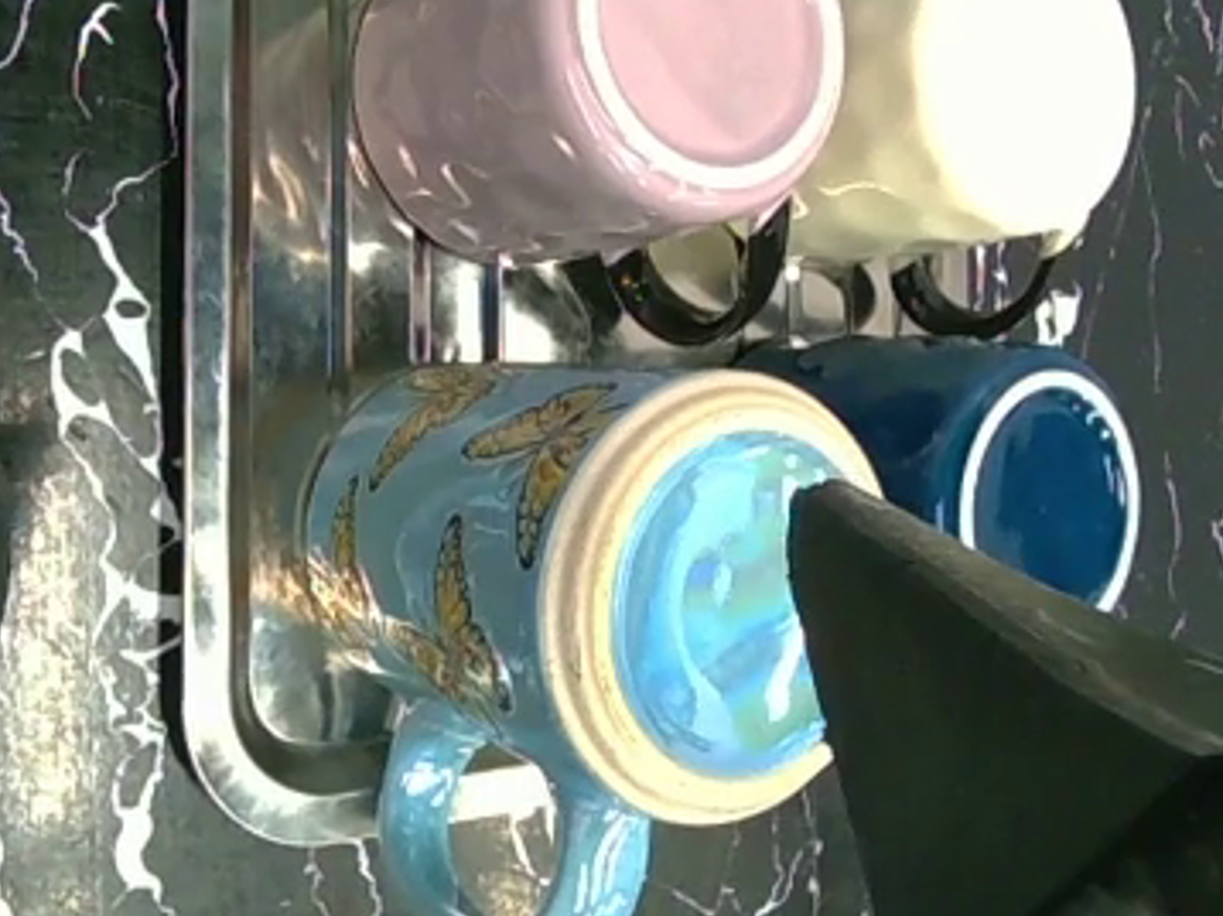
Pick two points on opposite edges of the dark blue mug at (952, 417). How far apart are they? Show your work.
Real size: about 9.2 cm
Endpoints: (812, 347), (1139, 511)
Apparent size = sqrt((1139 - 812)^2 + (511 - 347)^2) = 366 px
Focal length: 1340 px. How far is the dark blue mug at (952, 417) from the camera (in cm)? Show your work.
Depth = focal length * real size / apparent size = 1340 * 9.2 / 366 = 33.7 cm
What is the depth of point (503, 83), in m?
0.278
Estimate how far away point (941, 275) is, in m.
0.433
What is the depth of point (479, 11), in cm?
28.2
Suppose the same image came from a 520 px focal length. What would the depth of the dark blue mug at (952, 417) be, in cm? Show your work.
Depth = focal length * real size / apparent size = 520 * 9.2 / 366 = 13.1 cm
